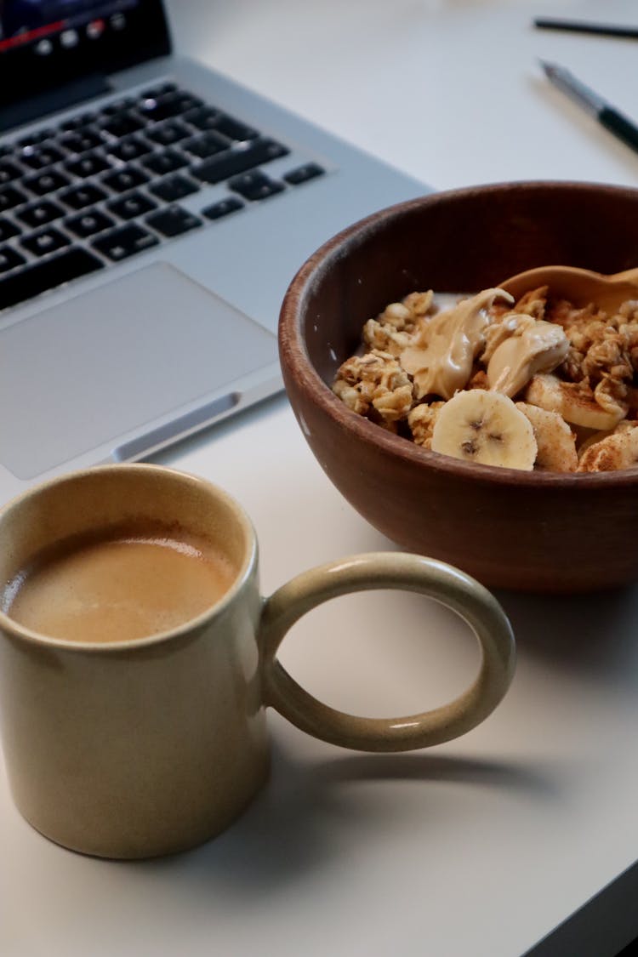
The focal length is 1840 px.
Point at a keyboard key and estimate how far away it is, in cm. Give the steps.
Pixel: (238, 161)
Edges: (194, 175), (284, 146)
Span in the image = sqrt((284 - 194)**2 + (175 - 146)**2) = 95 px
True span ~ 3.9 cm
Distance = focal length * true span / span in the image = 1840 * 3.9 / 95 = 75.5 cm
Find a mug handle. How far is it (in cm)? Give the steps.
Pixel: (407, 581)
Edges: (262, 648), (515, 652)
Span in the image = sqrt((515 - 262)**2 + (652 - 648)**2) = 253 px
True span ~ 6.4 cm
Distance = focal length * true span / span in the image = 1840 * 6.4 / 253 = 46.5 cm
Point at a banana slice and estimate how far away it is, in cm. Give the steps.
Pixel: (485, 430)
Edges: (437, 415), (537, 447)
Span in the image = sqrt((537 - 437)**2 + (447 - 415)**2) = 105 px
True span ~ 2.9 cm
Distance = focal length * true span / span in the image = 1840 * 2.9 / 105 = 50.8 cm
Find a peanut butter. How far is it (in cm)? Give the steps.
Pixel: (450, 346)
Edges: (416, 396), (492, 289)
Span in the image = sqrt((492 - 416)**2 + (396 - 289)**2) = 131 px
True span ~ 3.9 cm
Distance = focal length * true span / span in the image = 1840 * 3.9 / 131 = 54.8 cm
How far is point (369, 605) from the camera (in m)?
0.55
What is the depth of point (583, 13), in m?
0.98
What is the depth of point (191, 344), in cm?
64.5
